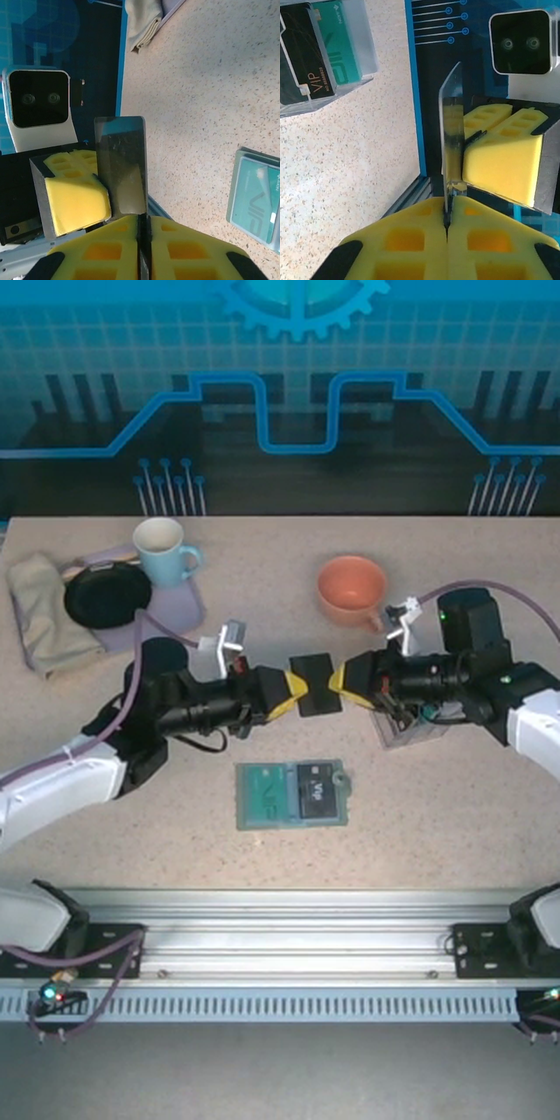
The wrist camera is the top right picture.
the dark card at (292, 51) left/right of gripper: left
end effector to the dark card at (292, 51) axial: 0.178 m
